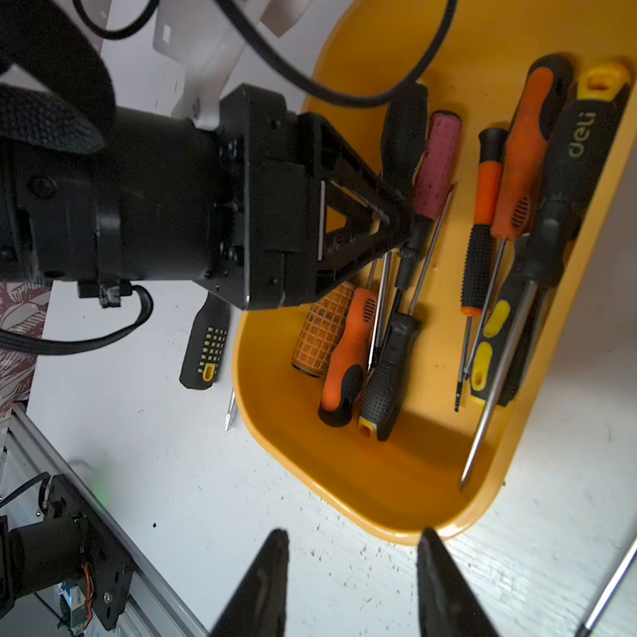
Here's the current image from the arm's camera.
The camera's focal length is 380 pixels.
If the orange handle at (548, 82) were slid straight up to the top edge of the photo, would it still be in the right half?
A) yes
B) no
A)

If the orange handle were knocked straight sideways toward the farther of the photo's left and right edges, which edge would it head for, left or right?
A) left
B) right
A)

